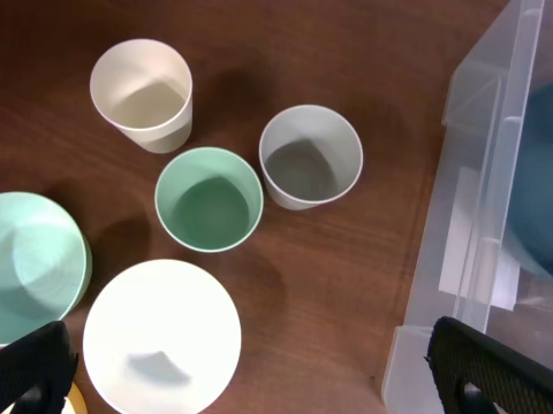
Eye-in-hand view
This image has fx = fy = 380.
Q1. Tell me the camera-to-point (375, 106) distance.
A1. 0.39 meters.

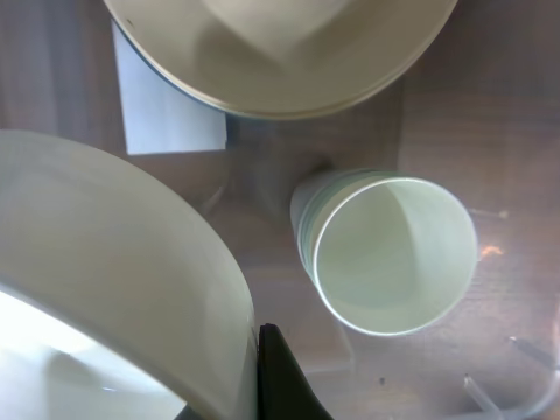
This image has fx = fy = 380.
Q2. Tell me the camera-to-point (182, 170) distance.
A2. 0.28 meters.

